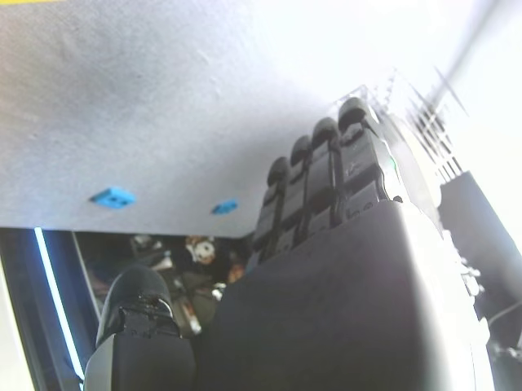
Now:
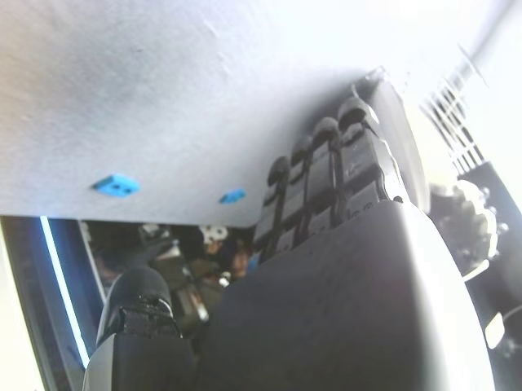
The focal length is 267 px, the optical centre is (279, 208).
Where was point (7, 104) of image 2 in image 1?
[16, 125]
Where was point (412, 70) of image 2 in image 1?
[392, 88]
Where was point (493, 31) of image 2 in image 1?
[467, 51]
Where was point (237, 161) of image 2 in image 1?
[230, 174]
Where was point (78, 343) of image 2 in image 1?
[72, 355]
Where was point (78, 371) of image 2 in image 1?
[73, 381]
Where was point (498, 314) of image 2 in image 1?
[484, 319]
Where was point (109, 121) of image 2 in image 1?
[109, 139]
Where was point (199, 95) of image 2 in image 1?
[193, 114]
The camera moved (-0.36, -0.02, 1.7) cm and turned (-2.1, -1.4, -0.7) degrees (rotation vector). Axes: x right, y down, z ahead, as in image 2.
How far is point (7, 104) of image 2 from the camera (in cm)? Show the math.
Match in image 1: (16, 125)
Lens distortion: too large to triangulate
Depth: about 16.3 cm
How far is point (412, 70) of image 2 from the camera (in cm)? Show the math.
Match in image 1: (392, 88)
Lens distortion: small
Without the rotation = (392, 88) rotated by (2.1, 1.4, 0.7) degrees = (403, 76)
Parallax in x = 403 - 412 = -9 px, too small to triangulate
Depth: about 36.9 cm
